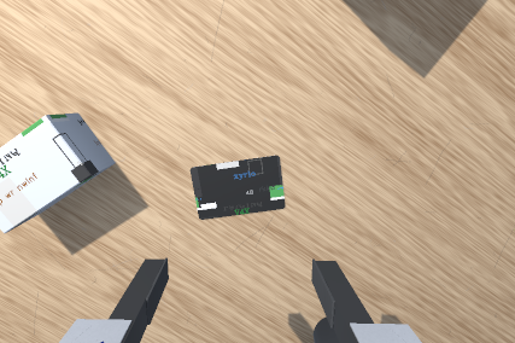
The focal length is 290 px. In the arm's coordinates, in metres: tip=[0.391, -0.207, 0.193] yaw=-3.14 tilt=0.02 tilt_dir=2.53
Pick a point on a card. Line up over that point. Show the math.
Card: at (238, 187)
Going straight down, the gripper lands at: (237, 190)
Gap right in the picture ≈ 0.000 m
Gap up in the picture ≈ 0.003 m
Picture right, in the arm's axes = (cos(yaw), sin(yaw)) = (cos(-3.14), sin(-3.14)) = (-1.000, -0.002)
Picture up, in the arm's axes = (-sin(yaw), cos(yaw)) = (0.002, -1.000)
Move = gap right × picture right + gap up × picture up = 0.000 × (-1.000, -0.002) + 0.003 × (0.002, -1.000) = (0.000, -0.003) m
Target = tip + move = (0.391, -0.207) + (0.000, -0.003) = (0.391, -0.210) m
Distance to move = √(0.000² + (-0.003)²) = 0.003 m
Lined up already (within 0.02 m)? 0.003 < 0.02, so yes
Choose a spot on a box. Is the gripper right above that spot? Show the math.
Box: at (36, 169)
Going straight down, the gripper lands at: (237, 190)
Gap right in the picture ≈ -0.159 m
Gap up in the picture ≈ 0.032 m
Picture right, in the arm's axes = (cos(yaw), sin(yaw)) = (cos(-3.14), sin(-3.14)) = (-1.000, -0.002)
Picture up, in the arm's axes = (-sin(yaw), cos(yaw)) = (0.002, -1.000)
Move = gap right × picture right + gap up × picture up = -0.159 × (-1.000, -0.002) + 0.032 × (0.002, -1.000) = (0.159, -0.032) m
Target = tip + move = (0.391, -0.207) + (0.159, -0.032) = (0.550, -0.239) m
Distance to move = √(0.159² + (-0.032)²) = 0.162 m
Lined up (within 0.02 m)? 0.162 ≥ 0.02, so no
